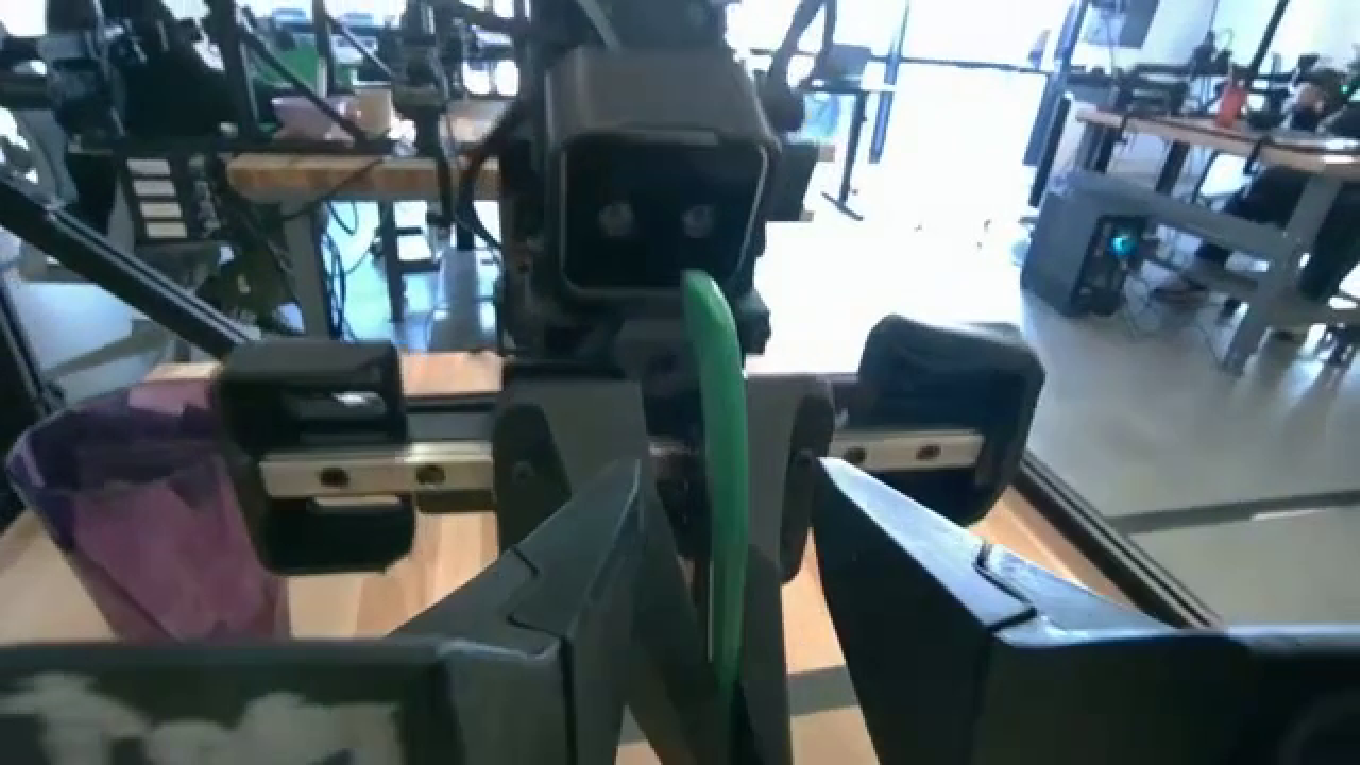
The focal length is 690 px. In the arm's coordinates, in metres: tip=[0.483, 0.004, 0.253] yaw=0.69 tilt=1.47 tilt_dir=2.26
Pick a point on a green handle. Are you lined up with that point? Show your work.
Green handle: at (717, 426)
Spot straight below the gripper: (736, 572)
Offset right in the image: about -0.005 m
Offset up in the image: about -0.010 m (as if seen from straight overhead; perspective puts the point's pixel above the landing spot)
Image right, in the arm's axes = (cos(yaw), sin(yaw)) = (cos(0.69), sin(0.69)) = (0.771, 0.637)
Image up, in the arm's axes = (-sin(yaw), cos(yaw)) = (-0.637, 0.771)
Move = offset right * image right + offset up * image up = -0.005 * (0.771, 0.637) + (-0.010) * (-0.637, 0.771) = (0.003, -0.011) m
New position = tip + move = (0.483, 0.004) + (0.003, -0.011) = (0.486, -0.007) m
Distance to move = sqrt(0.003^2 + (-0.011)^2) = 0.011 m
Lined up (within 0.02 m)? 0.011 < 0.02, so yes
